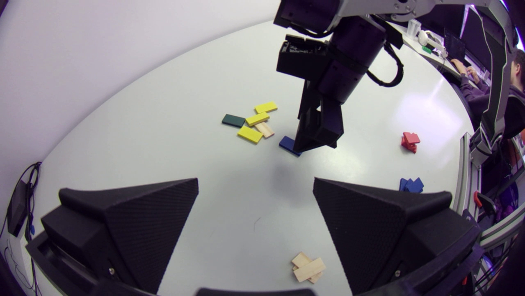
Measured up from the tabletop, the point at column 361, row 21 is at 22.2 centimetres.
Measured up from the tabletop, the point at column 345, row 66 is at 17.1 centimetres.
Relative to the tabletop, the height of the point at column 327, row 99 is 12.6 centimetres.
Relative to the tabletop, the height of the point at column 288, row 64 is 15.8 centimetres.
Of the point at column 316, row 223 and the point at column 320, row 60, the point at column 320, row 60 is higher.
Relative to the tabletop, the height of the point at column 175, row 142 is 0.0 centimetres.
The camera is 26.6 centimetres above the tabletop.
